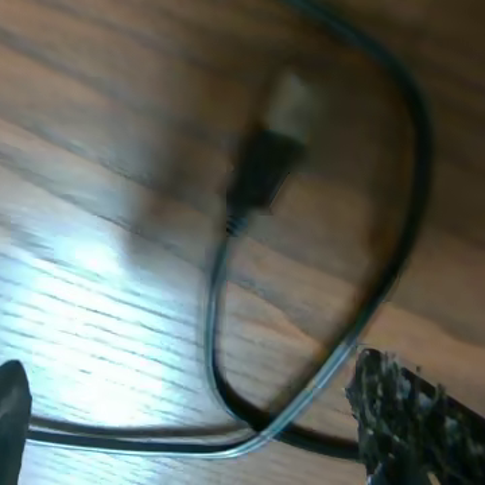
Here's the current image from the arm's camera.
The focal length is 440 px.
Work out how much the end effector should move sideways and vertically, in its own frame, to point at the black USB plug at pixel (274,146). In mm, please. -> Right by 26 millimetres, up by 45 millimetres.
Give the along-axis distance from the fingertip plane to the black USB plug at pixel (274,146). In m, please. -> 0.048 metres.
